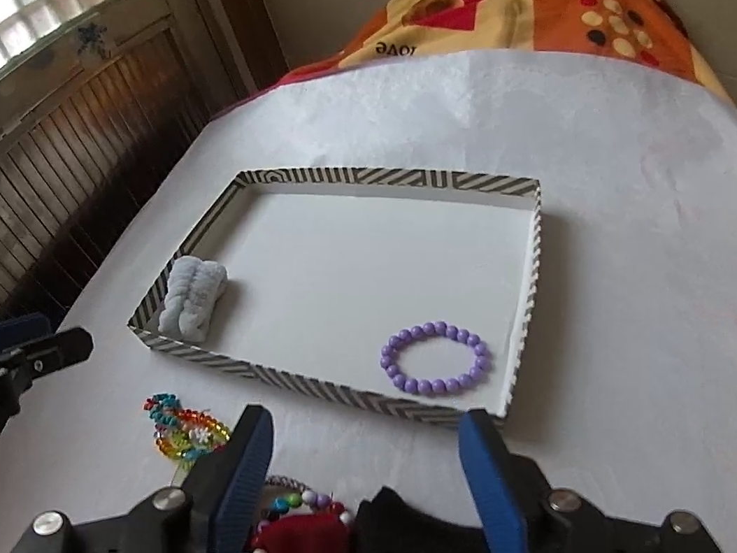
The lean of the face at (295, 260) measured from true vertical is 89°.
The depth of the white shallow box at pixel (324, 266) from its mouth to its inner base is 3 cm.
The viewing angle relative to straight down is 43°.
